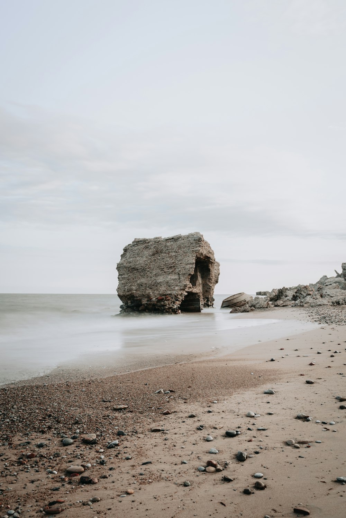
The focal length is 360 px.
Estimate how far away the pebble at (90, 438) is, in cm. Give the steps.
Edge pixels: (81, 440), (97, 438)
Physical size ≈ 12.8 cm
Apparent size = √((97 − 81)² + (440 − 438)²) = 16 px
Distance = focal length × physical size / apparent size = 360 × 12.8 / 16 = 288.0 cm
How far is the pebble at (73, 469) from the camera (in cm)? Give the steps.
Edge pixels: (65, 470), (84, 469)
Physical size ≈ 13.1 cm
Apparent size = √((84 − 65)² + (470 − 469)²) = 19 px
Distance = focal length × physical size / apparent size = 360 × 13.1 / 19 = 248.2 cm
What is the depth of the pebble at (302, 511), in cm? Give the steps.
Edge pixels: (293, 509), (310, 513)
Physical size ≈ 9.2 cm
Apparent size = √((310 − 293)² + (513 − 509)²) = 17 px
Distance = focal length × physical size / apparent size = 360 × 9.2 / 17 = 194.8 cm
